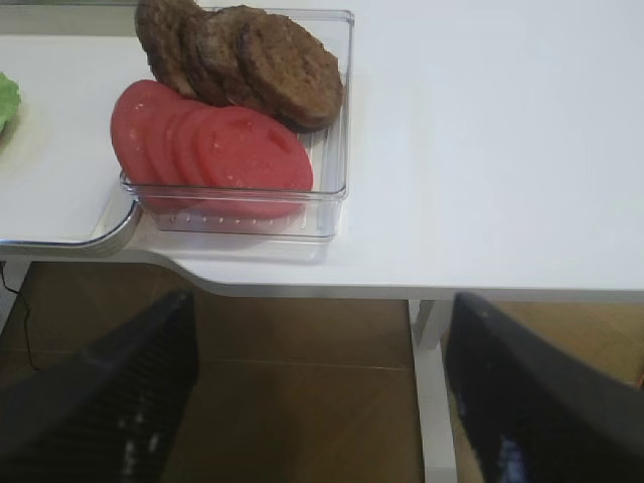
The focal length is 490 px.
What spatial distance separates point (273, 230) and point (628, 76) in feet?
1.091

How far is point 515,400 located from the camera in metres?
0.085

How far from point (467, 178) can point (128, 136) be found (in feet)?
0.744

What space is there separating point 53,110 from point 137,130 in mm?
144

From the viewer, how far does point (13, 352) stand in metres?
1.168

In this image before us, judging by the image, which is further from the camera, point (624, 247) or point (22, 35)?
point (22, 35)

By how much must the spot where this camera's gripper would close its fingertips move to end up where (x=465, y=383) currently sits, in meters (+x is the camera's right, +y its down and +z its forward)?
(0.032, 0.010, -0.013)

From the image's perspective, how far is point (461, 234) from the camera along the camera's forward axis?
12.73 inches

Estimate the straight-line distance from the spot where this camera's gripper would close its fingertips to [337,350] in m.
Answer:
1.080

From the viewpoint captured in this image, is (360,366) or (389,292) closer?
(389,292)

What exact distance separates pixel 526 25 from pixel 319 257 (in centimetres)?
32.0

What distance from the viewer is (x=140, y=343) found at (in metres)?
0.090

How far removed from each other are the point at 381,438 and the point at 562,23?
0.876 m

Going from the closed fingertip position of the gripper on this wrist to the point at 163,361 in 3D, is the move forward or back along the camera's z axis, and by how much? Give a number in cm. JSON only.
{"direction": "back", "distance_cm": 2.2}

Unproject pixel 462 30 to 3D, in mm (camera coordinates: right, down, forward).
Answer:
(127, -181, 459)

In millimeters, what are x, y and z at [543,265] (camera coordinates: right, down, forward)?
(137, 24, 310)

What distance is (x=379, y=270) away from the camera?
1.007 ft

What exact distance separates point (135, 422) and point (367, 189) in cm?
27.3

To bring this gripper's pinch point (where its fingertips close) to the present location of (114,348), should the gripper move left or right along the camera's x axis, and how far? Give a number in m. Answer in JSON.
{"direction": "left", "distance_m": 0.037}

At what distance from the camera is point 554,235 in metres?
0.323

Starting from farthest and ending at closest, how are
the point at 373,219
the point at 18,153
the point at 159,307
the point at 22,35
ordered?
1. the point at 22,35
2. the point at 18,153
3. the point at 373,219
4. the point at 159,307

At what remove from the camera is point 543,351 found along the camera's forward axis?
3.45 inches

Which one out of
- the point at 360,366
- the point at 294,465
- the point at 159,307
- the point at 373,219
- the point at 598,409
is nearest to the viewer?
the point at 598,409

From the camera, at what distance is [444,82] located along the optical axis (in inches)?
16.37

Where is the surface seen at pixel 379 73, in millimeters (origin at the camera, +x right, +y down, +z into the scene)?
(47, -131, 422)

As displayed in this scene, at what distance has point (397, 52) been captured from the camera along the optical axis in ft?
1.441

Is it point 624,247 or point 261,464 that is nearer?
point 624,247
